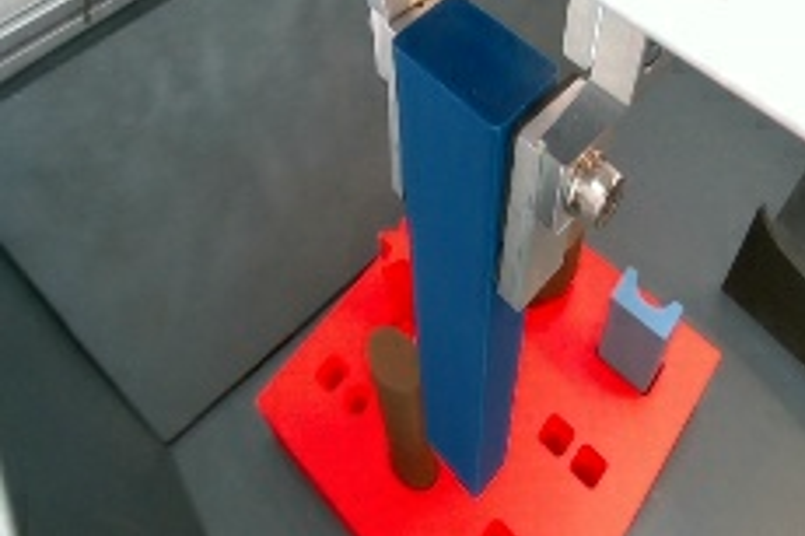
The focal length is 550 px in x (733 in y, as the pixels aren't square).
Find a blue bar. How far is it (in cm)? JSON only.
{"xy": [467, 82], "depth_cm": 11.9}
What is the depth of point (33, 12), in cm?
71.0
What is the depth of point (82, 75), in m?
0.38
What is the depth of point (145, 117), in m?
0.39
